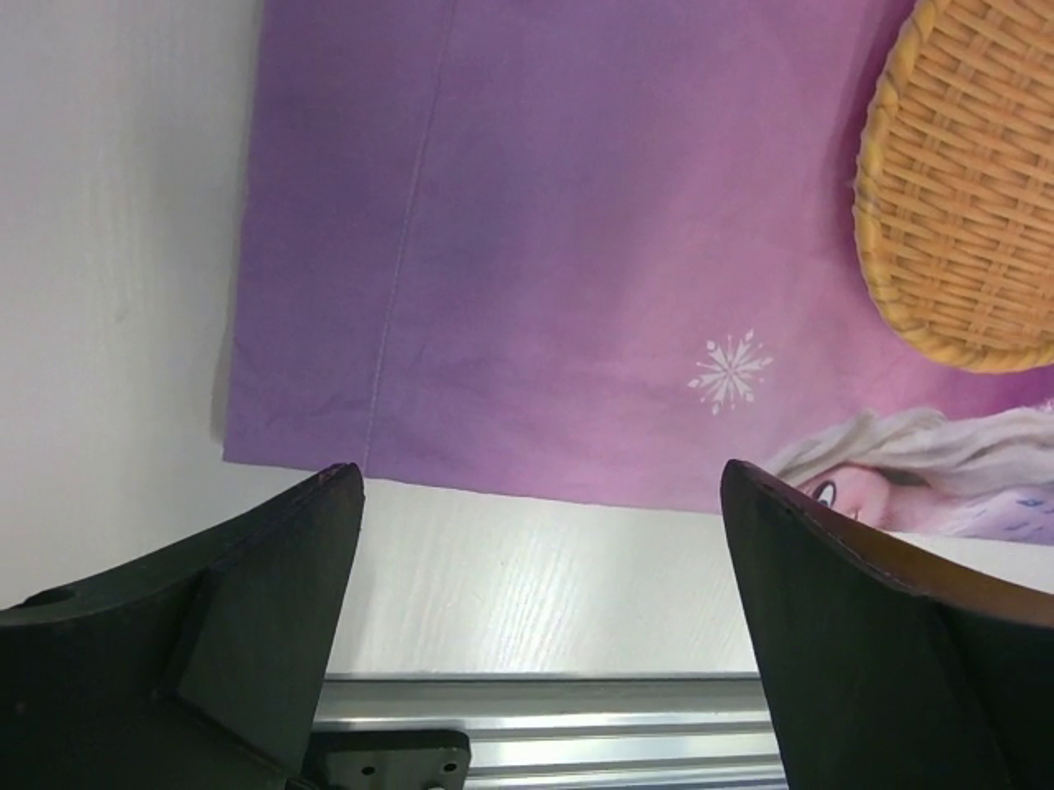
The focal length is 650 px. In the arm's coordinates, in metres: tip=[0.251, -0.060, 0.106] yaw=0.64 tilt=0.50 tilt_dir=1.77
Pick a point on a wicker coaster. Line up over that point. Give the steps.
Wicker coaster: at (952, 213)
Where the gripper would land: (484, 348)
Offset right in the picture ~ 0.175 m
Offset up in the picture ~ 0.042 m
Picture right, in the arm's axes = (cos(yaw), sin(yaw)) = (cos(0.64), sin(0.64)) = (0.802, 0.597)
Picture up, in the arm's axes = (-sin(yaw), cos(yaw)) = (-0.597, 0.802)
Move = offset right * picture right + offset up * picture up = 0.175 * (0.802, 0.597) + 0.042 * (-0.597, 0.802) = (0.115, 0.138) m
New position = tip + move = (0.251, -0.060) + (0.115, 0.138) = (0.366, 0.078) m
Length of the move = sqrt(0.115**2 + 0.138**2) = 0.180 m
Lined up already (within 0.02 m)? 0.180 >= 0.02, so no
